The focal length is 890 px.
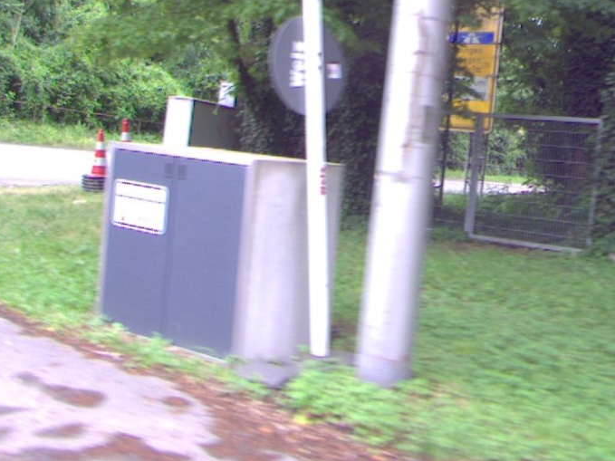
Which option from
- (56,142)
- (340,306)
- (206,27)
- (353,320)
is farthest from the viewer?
(56,142)

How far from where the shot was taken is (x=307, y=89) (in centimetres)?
557

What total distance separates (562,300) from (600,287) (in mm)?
919

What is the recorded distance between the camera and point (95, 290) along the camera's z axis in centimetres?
770

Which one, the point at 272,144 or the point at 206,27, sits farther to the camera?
the point at 272,144

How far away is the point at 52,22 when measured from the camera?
4132 centimetres

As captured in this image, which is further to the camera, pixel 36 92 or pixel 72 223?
pixel 36 92

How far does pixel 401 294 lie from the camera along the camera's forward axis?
16.7 ft

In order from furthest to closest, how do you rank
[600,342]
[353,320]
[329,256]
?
[353,320] → [600,342] → [329,256]

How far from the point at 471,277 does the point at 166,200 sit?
4.08m

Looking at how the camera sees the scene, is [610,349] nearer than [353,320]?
Yes

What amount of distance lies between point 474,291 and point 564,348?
232cm

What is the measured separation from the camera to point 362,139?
14.2 meters

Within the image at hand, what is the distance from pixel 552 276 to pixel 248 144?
6.58m

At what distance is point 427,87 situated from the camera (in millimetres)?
4998

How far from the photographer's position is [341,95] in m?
5.76

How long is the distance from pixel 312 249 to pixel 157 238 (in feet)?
3.29

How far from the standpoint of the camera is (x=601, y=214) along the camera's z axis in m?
11.6

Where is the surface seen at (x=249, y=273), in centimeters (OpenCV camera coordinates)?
(-33, 25, 559)

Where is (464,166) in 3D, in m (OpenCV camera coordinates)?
(2.32, -0.91, 12.99)

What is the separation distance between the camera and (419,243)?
509cm

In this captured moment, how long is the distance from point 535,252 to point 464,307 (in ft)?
16.1

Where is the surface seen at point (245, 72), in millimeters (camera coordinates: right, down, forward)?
(-895, -2328, 13919)
